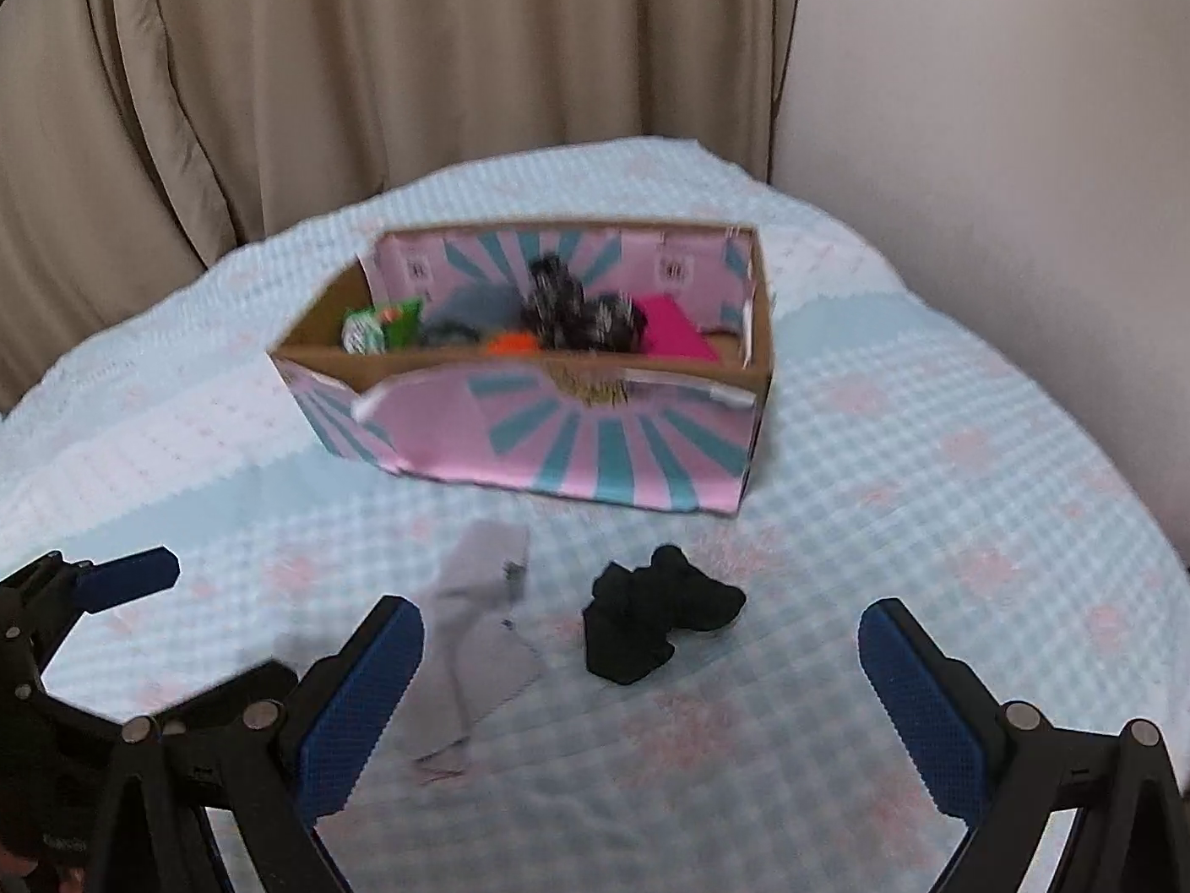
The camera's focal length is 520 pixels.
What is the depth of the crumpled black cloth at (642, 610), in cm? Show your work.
Physical size ≈ 6.7 cm
Endpoints: (584, 648), (703, 573)
Size in the image = √((703 − 584)² + (648 − 573)²) = 141 px
Distance = focal length × physical size ÷ size in the image = 520 × 6.7 ÷ 141 = 24.7 cm
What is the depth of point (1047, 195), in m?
0.39
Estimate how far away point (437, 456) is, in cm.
31.1
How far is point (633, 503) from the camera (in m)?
0.30
